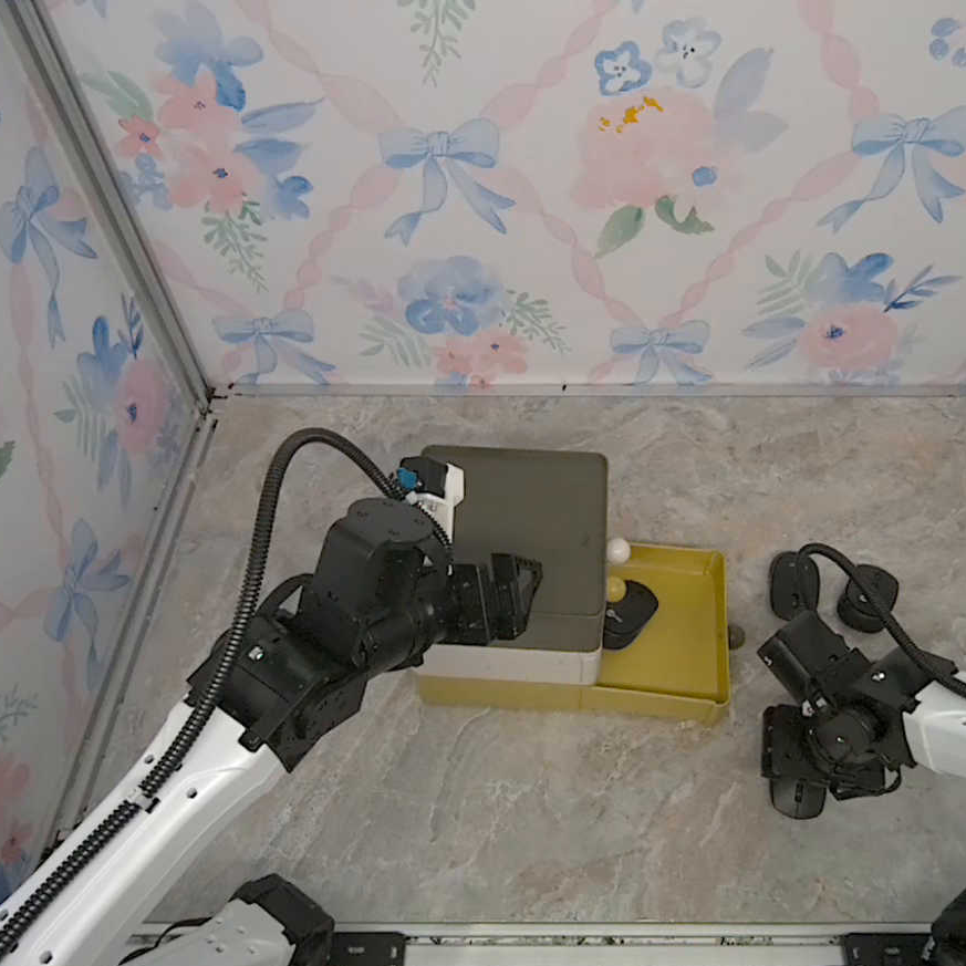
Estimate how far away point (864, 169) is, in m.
1.01
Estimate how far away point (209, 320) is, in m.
1.17
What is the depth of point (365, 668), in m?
0.53
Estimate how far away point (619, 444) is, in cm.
117.8
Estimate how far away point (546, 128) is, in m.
0.96
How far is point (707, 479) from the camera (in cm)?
113.7
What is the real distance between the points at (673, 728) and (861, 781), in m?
0.21
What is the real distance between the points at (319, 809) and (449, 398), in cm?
60.6
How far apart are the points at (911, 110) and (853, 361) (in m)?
0.38
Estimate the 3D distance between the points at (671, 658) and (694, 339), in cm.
48.8
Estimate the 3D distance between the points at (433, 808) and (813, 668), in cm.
42.1
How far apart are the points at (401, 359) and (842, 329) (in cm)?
64.9
